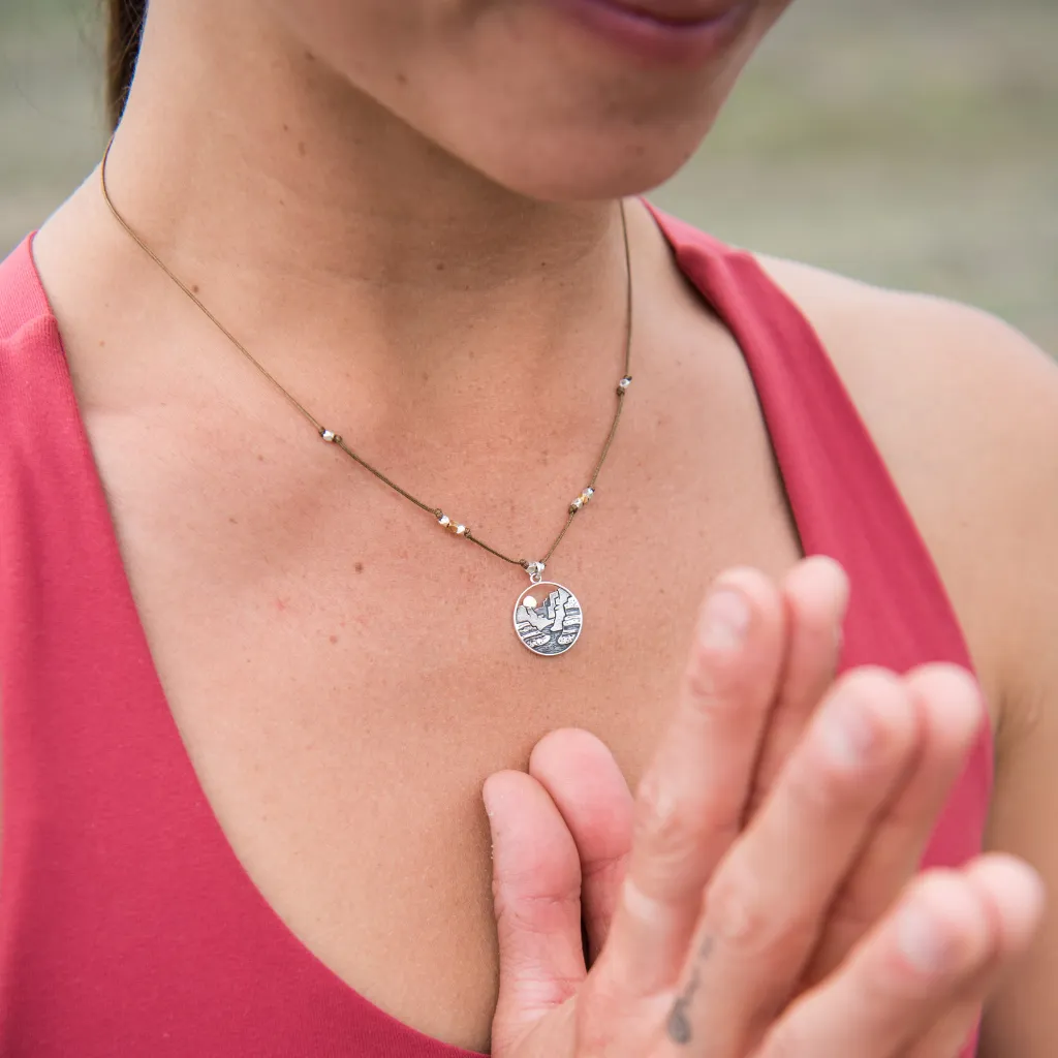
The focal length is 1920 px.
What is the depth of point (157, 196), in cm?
44.1
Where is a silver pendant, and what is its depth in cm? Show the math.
Position in the image: (547, 615)
Endpoints: (534, 562), (556, 653)
Span in the image = √((556 - 534)² + (653 - 562)²) = 94 px
True span ≈ 2.2 cm
Distance = focal length · true span / span in the image = 1920 · 2.2 / 94 = 44.9 cm
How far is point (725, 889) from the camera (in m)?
0.319
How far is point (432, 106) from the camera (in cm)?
37.6
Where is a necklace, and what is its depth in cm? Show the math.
Position in the image: (535, 601)
Endpoints: (99, 182), (582, 614)
Span in the image = √((582 - 99)² + (614 - 182)²) = 648 px
True span ≈ 15.2 cm
Distance = focal length · true span / span in the image = 1920 · 15.2 / 648 = 45.0 cm
